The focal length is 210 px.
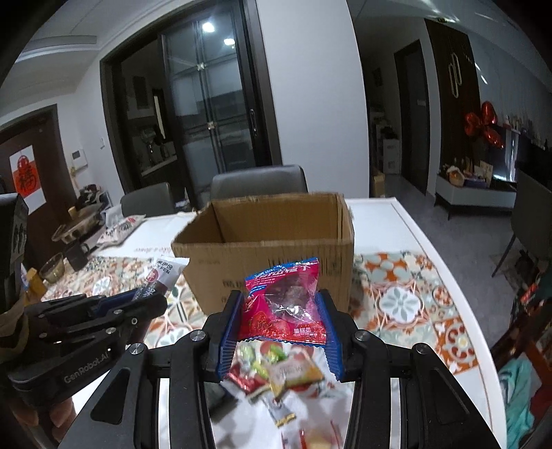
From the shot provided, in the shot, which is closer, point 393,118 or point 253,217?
point 253,217

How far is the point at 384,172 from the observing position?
10.251ft

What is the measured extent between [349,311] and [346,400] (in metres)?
0.145

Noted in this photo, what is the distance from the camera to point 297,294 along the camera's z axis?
0.111 metres

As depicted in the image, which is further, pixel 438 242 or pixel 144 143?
pixel 144 143

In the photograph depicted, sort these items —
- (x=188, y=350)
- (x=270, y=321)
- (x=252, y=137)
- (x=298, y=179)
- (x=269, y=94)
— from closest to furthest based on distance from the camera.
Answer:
(x=188, y=350) → (x=270, y=321) → (x=298, y=179) → (x=269, y=94) → (x=252, y=137)

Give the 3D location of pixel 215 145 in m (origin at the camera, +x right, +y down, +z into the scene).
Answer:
(-0.487, -0.702, 1.468)

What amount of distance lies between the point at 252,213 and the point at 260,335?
0.964 feet

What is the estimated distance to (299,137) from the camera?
1.264 m

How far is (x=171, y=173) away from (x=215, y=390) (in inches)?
106.22

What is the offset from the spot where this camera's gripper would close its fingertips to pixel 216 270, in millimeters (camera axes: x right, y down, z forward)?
(-81, 5, 130)

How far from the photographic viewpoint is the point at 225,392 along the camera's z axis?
0.212 metres

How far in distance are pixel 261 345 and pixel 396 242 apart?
0.361 metres

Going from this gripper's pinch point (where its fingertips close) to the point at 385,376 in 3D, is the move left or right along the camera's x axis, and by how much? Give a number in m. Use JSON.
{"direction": "right", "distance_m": 0.033}

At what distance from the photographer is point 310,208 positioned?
0.348 m

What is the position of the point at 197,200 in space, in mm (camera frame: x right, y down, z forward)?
(-712, -324, 1751)

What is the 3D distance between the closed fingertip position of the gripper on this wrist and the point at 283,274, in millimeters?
15

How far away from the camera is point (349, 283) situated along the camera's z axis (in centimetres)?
23.7

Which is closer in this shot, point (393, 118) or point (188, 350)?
point (188, 350)

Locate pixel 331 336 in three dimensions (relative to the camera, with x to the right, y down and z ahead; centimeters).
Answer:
(2.1, 4.0, 7.8)

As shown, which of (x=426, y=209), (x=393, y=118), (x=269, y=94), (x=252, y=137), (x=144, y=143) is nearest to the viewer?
(x=269, y=94)

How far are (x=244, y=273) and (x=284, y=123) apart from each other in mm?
1247

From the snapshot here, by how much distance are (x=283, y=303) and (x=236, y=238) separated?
12.31 inches

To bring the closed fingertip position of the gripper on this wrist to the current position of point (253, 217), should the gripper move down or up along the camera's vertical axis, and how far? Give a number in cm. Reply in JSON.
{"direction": "up", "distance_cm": 7.3}

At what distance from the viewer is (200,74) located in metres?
1.152

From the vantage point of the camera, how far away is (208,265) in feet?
0.845

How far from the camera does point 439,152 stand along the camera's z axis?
1.759 metres
